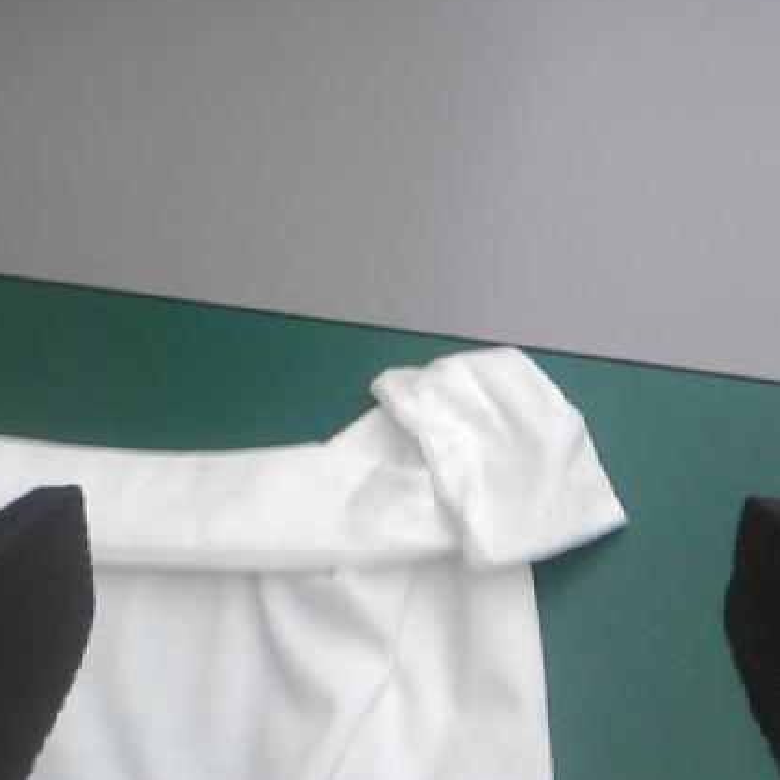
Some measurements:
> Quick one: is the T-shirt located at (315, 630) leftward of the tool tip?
yes
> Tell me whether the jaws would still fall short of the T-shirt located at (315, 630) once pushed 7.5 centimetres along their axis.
yes
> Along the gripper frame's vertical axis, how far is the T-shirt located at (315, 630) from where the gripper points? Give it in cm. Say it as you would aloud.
sixteen centimetres down
